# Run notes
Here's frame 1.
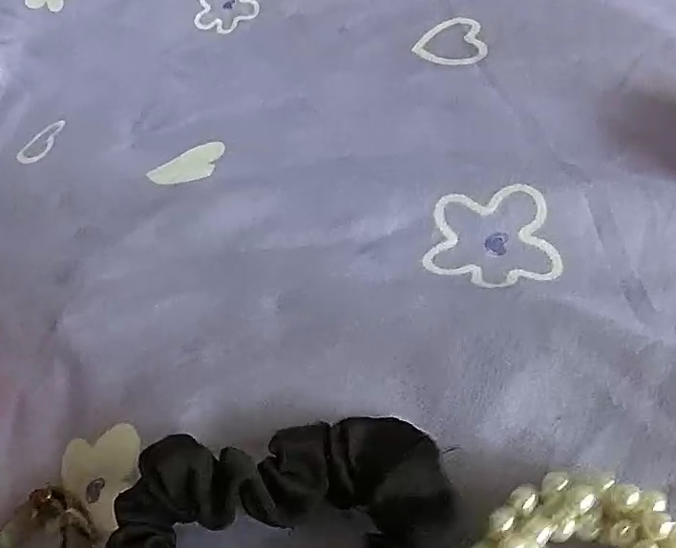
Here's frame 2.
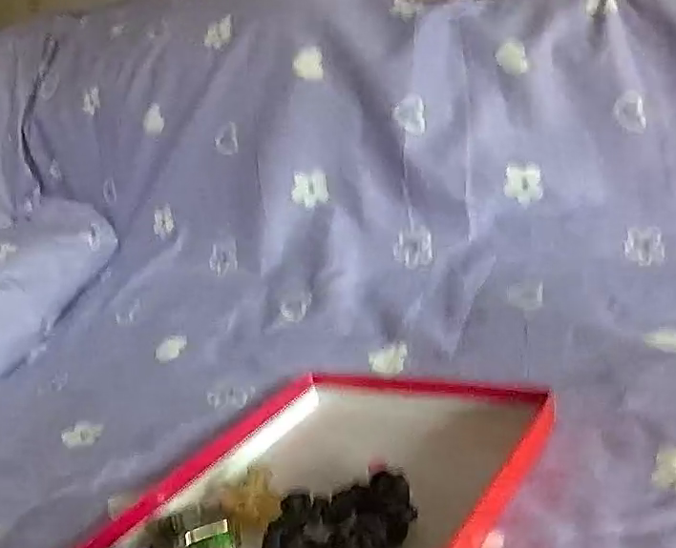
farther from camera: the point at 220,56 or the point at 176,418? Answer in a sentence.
For the point at 220,56 versus the point at 176,418, the deeper object is the point at 220,56.

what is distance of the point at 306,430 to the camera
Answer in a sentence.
The estimated depth of the point at 306,430 from the camera is 44.2 cm.

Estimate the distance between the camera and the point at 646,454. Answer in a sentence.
Along the camera's viewing axis, the point at 646,454 is 31.4 cm out.

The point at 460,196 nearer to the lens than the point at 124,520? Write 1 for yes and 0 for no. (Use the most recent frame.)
0

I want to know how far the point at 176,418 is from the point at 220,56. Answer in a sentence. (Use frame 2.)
Measured in 3D, the distance from the point at 176,418 to the point at 220,56 is 46.9 cm.

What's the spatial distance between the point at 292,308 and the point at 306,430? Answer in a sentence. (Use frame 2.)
In the real scene, the point at 292,308 and the point at 306,430 are separated by 20.6 cm, point to point.

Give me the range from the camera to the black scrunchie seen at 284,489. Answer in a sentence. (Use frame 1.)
The camera is separated from the black scrunchie seen at 284,489 by 11.7 cm.

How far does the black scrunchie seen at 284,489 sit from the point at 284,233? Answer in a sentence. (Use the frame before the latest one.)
The vector from the point at 284,233 to the black scrunchie seen at 284,489 has a length of 10.5 cm.

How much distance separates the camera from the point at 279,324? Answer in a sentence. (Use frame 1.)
The z-distance from the camera to the point at 279,324 is 17.3 cm.

